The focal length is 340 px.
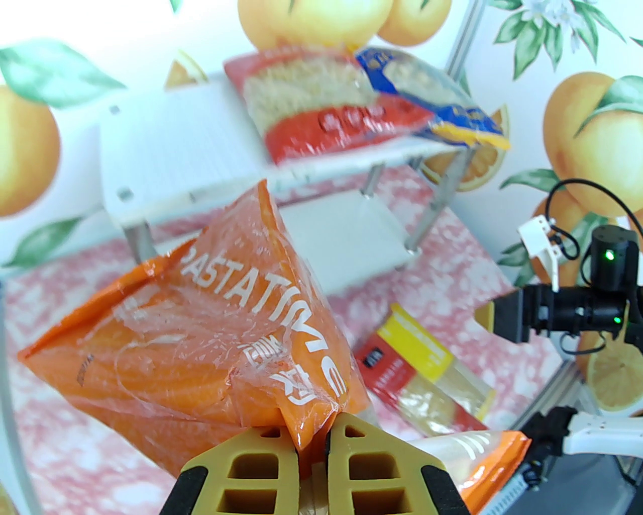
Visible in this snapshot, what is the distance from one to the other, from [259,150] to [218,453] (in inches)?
10.82

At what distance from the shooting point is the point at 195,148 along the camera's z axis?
286 mm

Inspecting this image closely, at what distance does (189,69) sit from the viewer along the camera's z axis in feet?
1.53

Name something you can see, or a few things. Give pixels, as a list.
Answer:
- orange bag [202, 322]

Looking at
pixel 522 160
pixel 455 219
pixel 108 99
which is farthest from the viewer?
pixel 455 219

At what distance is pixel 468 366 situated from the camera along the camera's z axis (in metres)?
0.58

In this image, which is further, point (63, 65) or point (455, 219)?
point (455, 219)

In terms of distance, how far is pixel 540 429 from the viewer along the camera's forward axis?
1.360 feet

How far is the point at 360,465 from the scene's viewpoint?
7.0 centimetres

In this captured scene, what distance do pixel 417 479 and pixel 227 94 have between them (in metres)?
0.40

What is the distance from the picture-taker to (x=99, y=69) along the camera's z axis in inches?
14.83

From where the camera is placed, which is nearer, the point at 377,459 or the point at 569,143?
the point at 377,459

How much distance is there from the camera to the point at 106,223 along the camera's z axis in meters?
0.61

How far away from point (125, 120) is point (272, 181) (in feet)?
0.60

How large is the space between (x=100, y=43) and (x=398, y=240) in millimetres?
646

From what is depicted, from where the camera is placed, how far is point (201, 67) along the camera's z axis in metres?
0.48

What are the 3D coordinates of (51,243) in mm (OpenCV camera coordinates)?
(-558, -34, 559)

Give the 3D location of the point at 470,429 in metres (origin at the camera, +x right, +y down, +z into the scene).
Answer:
(0.271, 0.289, 0.475)
